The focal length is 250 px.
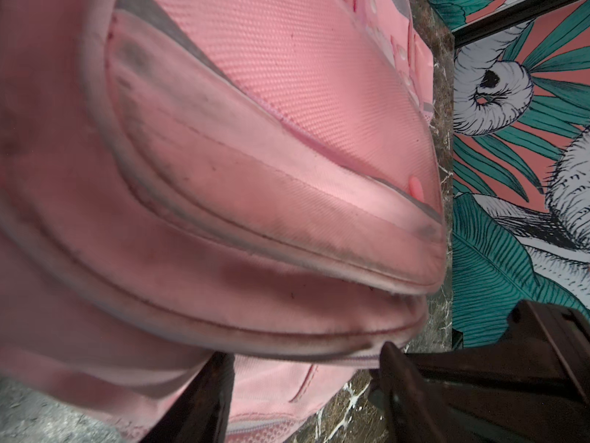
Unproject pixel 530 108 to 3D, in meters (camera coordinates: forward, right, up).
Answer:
(0.527, 0.529, 0.237)

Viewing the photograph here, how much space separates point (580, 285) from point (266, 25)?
2.483 ft

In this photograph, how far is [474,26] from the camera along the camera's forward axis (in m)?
0.57

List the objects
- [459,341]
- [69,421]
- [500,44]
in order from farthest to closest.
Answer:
1. [459,341]
2. [500,44]
3. [69,421]

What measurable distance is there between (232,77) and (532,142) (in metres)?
0.72

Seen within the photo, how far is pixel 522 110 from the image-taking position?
1.764ft

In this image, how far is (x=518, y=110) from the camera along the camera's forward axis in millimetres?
543

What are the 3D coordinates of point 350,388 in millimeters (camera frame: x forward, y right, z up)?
(334, 75, -208)

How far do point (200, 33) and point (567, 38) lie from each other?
2.532 ft

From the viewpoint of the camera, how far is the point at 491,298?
617 millimetres

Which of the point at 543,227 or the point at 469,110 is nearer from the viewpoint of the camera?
the point at 543,227

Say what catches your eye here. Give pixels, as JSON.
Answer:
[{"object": "student bag", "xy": [226, 192]}]

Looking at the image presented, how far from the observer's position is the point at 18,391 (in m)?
0.14

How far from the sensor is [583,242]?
0.49 m

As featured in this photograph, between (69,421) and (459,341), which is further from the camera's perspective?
(459,341)

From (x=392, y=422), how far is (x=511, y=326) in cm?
9.9

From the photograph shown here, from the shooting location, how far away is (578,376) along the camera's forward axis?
100 mm

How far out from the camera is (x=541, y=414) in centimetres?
9.3
